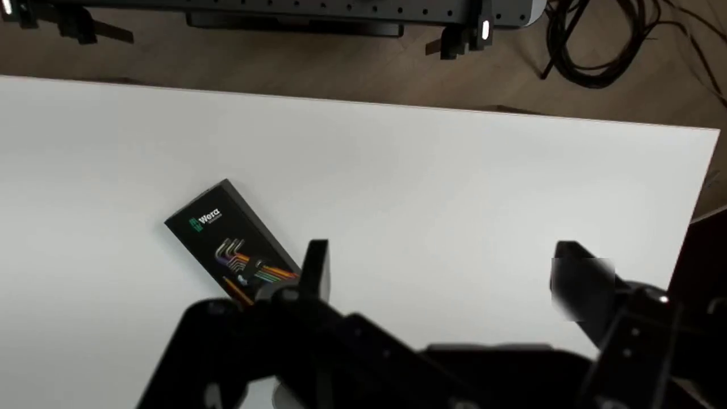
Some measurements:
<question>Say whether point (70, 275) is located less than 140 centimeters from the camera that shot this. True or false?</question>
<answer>True</answer>
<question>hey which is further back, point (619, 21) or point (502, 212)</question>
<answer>Point (619, 21)</answer>
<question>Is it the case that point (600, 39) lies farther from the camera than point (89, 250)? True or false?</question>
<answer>True</answer>
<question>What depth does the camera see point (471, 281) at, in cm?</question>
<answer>66.1 centimeters</answer>
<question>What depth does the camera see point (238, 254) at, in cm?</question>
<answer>57.8 centimeters</answer>
